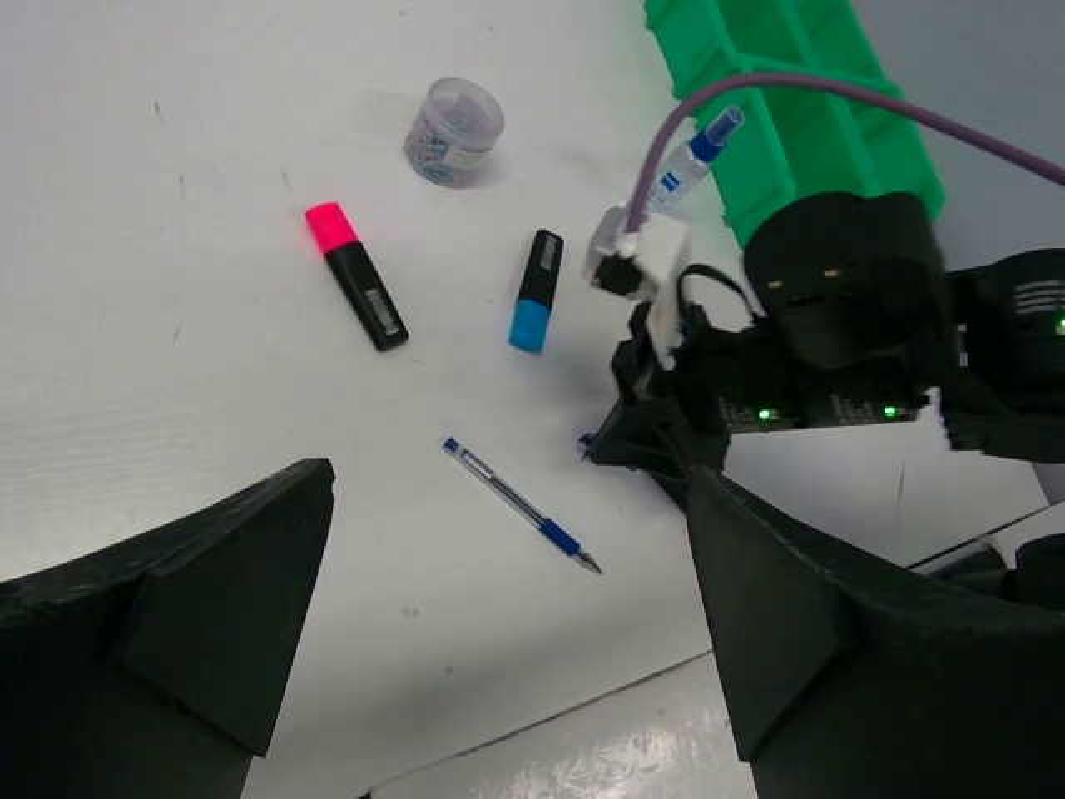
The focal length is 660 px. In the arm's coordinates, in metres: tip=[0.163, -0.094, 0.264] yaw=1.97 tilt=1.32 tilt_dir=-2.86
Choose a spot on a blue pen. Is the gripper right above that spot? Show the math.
Blue pen: pixel (453, 448)
Where the gripper would land: (322, 599)
Error right in the picture ≈ 0.069 m
Error up in the picture ≈ 0.099 m
Picture right, in the arm's axes = (cos(yaw), sin(yaw)) = (cos(1.97), sin(1.97)) = (-0.389, 0.921)
Picture up, in the arm's axes = (-sin(yaw), cos(yaw)) = (-0.921, -0.389)
Move = error right · picture right + error up · picture up = 0.069 · (-0.389, 0.921) + 0.099 · (-0.921, -0.389) = (-0.118, 0.025) m
New position = tip + move = (0.163, -0.094) + (-0.118, 0.025) = (0.045, -0.069) m
Distance to move = √((-0.118)² + 0.025²) = 0.121 m
Lined up (within 0.02 m)? 0.121 ≥ 0.02, so no
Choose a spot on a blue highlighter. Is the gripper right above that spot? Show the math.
Blue highlighter: pixel (530, 320)
Where the gripper would land: (322, 599)
Error right in the picture ≈ 0.115 m
Error up in the picture ≈ 0.199 m
Picture right, in the arm's axes = (cos(yaw), sin(yaw)) = (cos(1.97), sin(1.97)) = (-0.389, 0.921)
Picture up, in the arm's axes = (-sin(yaw), cos(yaw)) = (-0.921, -0.389)
Move = error right · picture right + error up · picture up = 0.115 · (-0.389, 0.921) + 0.199 · (-0.921, -0.389) = (-0.228, 0.029) m
New position = tip + move = (0.163, -0.094) + (-0.228, 0.029) = (-0.065, -0.065) m
Distance to move = √((-0.228)² + 0.029²) = 0.230 m
Lined up (within 0.02 m)? 0.230 ≥ 0.02, so no
